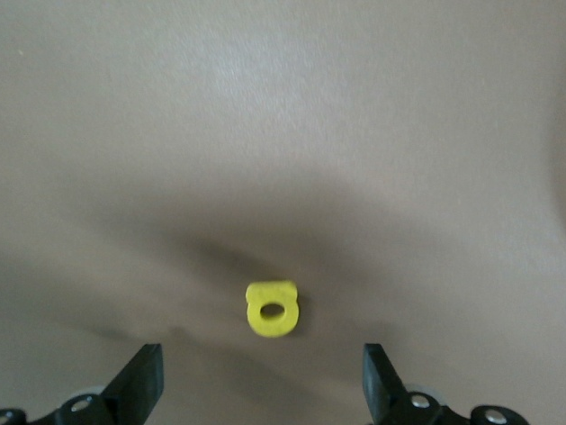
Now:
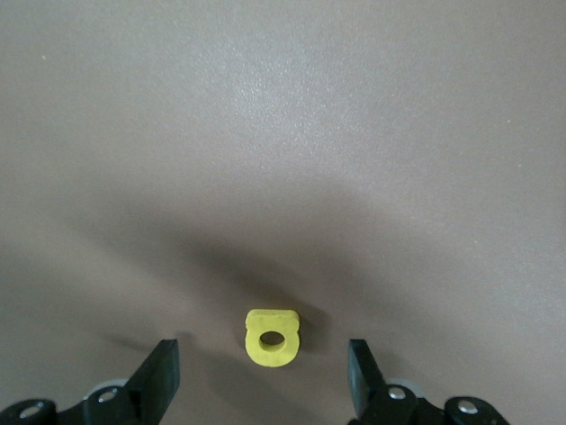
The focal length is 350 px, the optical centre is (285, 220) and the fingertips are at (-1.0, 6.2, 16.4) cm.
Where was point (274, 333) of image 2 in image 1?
[274, 304]
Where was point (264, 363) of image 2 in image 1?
[266, 333]
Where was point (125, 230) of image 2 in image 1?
[120, 218]
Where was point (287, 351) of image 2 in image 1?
[288, 320]
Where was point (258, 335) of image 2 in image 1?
[259, 307]
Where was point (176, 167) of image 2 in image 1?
[165, 152]
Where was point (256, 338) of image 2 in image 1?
[257, 310]
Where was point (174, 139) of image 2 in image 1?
[160, 124]
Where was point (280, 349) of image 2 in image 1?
[281, 319]
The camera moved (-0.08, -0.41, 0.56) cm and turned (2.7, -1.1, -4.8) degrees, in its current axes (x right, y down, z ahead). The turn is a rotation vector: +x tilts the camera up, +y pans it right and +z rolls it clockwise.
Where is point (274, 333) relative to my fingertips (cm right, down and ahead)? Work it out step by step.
Same point in image 1: (274, 304)
Lens distortion: small, but the parallax is too slight for a reliable depth
Depth ≈ 16.3 cm
Right of the camera = (x - centre x) × depth / focal length = (274 - 285) × 16.3 / 350 = -0.5 cm
Down from the camera = (y - centre y) × depth / focal length = (333 - 220) × 16.3 / 350 = 5.3 cm
From the fingertips = (right, down, depth) - fingertips = (-0.5, 5.3, 16.3) - (-1.0, 6.2, 16.4) = (0.5, -0.9, -0.1) cm
Would the fingertips close on that exact spot? yes
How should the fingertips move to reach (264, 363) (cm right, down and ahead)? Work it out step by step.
Same point in image 1: (266, 333)
Lens distortion: small
With the camera's turn undone = (266, 333) rotated by (-2.7, 1.1, 4.8) degrees = (262, 350)
Disparity in y = 350 - 363 = -13 px
Pixels from centre = 350 - 220 = 130 px
Depth = (focal length × move down - pixels from centre × move ahead) / disparity = (350 × (-0.41) - 130 × 0.56) / (-13) = (-143.5 - 72.8) / (-13) = -216.3 / (-13) = 16.6 cm
Right of the camera = (x - centre x) × depth / focal length = (264 - 285) × 16.6 / 350 = -1.0 cm
Down from the camera = (y - centre y) × depth / focal length = (363 - 220) × 16.6 / 350 = 6.8 cm
From the fingertips = (right, down, depth) - fingertips = (-1.0, 6.8, 16.6) - (-1.0, 6.2, 16.4) = (0.0, 0.6, 0.2) cm
Would the fingertips close on that exact spot? yes
